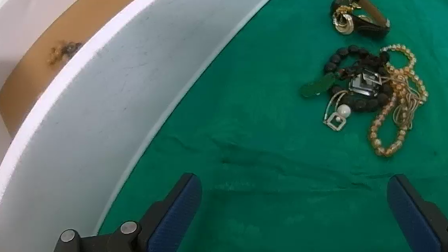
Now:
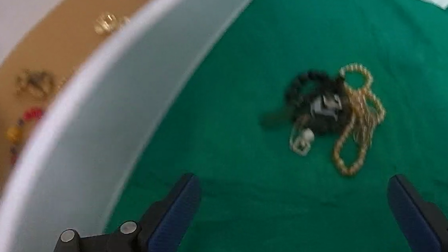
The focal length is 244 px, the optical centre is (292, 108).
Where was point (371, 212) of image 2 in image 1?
hidden
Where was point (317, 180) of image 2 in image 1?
[351, 159]
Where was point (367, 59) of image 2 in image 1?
[410, 40]
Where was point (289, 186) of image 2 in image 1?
[320, 161]
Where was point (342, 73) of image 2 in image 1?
[385, 51]
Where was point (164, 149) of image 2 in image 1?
[190, 115]
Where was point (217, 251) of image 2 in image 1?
[232, 224]
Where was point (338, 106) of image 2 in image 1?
[379, 84]
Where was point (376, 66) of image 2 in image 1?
[419, 48]
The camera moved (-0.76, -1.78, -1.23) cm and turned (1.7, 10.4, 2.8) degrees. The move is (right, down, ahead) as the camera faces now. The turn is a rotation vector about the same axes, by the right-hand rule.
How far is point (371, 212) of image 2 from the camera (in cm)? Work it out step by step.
Match in image 1: hidden, so can't triangulate
Depth by eye ≈ 18.8 cm
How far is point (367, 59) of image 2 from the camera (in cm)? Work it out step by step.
Match in image 1: (410, 40)
Lens distortion: too large to triangulate
Depth by eye ≈ 31.5 cm
